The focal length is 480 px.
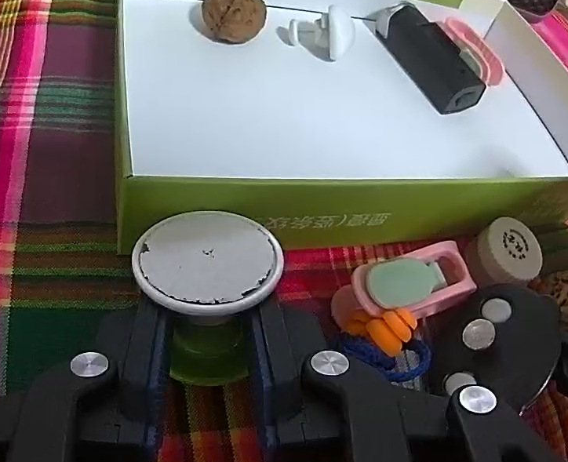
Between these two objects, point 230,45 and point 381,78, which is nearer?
point 230,45

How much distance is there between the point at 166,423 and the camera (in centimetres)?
11.5

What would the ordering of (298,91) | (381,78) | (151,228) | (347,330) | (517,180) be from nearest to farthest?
(151,228) → (347,330) → (517,180) → (298,91) → (381,78)

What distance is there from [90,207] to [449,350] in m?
0.118

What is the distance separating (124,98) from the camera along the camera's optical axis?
0.118 metres

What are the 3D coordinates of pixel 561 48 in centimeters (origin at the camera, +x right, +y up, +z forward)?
(24.7, 14.2, 34.7)

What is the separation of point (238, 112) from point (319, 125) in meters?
0.033

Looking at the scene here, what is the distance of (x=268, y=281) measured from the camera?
4.12 inches

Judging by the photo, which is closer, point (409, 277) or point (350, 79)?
point (409, 277)

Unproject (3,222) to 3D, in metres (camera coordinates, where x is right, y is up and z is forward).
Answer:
(-0.083, 0.000, 0.127)

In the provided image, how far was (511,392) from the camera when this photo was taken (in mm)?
124

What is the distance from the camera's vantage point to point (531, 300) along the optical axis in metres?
0.138

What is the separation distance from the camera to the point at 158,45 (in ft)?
0.614

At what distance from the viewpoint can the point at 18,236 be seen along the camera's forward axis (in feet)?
0.415

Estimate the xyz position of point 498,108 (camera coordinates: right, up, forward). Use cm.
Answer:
(12.1, 6.2, 24.3)

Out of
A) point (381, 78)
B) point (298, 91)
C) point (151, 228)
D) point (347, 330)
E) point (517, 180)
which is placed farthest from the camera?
point (381, 78)

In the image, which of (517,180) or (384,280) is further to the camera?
(517,180)

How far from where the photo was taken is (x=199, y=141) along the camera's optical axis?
165 mm

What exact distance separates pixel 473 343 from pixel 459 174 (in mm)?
92

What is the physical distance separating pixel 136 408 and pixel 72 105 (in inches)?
4.86

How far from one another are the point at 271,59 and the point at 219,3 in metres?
0.035

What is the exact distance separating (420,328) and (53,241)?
4.61 inches

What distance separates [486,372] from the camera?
5.12 inches
